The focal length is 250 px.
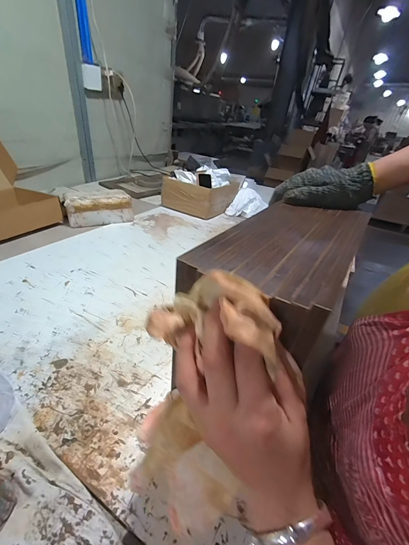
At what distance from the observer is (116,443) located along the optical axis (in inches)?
12.55

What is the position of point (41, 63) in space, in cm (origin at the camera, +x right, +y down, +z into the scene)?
(-78.2, -98.3, 125.9)

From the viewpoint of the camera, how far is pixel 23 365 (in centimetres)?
40.3

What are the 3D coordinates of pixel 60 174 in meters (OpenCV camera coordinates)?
(-0.771, -0.507, 1.346)

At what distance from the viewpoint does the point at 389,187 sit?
1.284 feet

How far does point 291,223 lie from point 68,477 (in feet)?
1.361

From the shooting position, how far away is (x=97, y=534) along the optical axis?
237 millimetres

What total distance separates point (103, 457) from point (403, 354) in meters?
0.359

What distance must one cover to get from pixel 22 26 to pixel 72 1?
24.5 cm

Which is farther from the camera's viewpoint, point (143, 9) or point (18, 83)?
point (143, 9)

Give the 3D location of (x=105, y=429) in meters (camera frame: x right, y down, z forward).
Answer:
(-0.144, 0.229, 0.332)

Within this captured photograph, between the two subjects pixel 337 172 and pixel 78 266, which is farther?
pixel 78 266

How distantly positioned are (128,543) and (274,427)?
0.250 metres

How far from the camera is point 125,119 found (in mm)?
1647

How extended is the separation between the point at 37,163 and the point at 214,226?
943mm

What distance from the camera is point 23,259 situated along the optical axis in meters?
0.680

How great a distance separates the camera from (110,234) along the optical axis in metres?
0.895

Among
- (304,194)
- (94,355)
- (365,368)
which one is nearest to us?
(365,368)

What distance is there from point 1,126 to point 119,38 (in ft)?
2.802

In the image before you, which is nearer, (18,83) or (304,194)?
(304,194)

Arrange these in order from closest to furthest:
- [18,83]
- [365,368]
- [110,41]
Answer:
[365,368], [18,83], [110,41]

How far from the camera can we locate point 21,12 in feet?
3.621

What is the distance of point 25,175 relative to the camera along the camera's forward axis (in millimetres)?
1206
